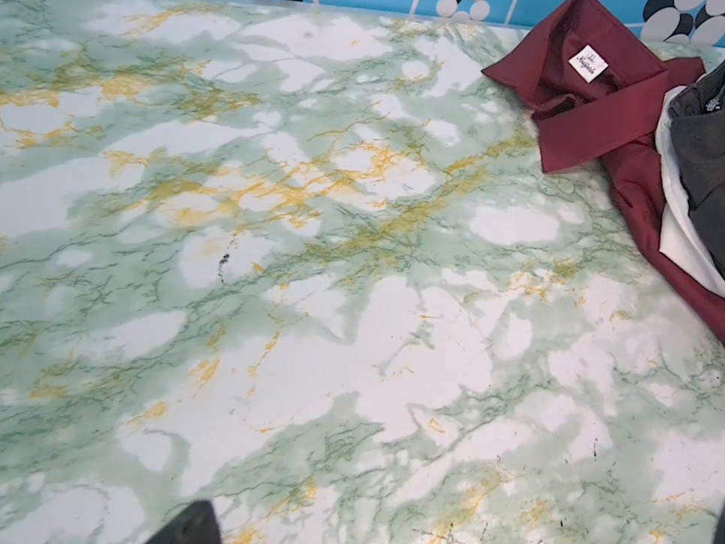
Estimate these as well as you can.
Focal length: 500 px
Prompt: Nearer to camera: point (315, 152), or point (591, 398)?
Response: Point (591, 398).

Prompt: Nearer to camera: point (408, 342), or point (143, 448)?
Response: Point (143, 448).

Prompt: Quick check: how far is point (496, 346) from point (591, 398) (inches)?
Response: 3.2 inches.

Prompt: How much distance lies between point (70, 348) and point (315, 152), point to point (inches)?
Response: 8.2 inches.

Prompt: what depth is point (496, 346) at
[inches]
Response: 14.6 inches.

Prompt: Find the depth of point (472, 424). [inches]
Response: 13.5 inches.

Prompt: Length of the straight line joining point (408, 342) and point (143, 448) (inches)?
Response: 6.6 inches.

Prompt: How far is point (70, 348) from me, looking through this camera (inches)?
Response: 13.2 inches.

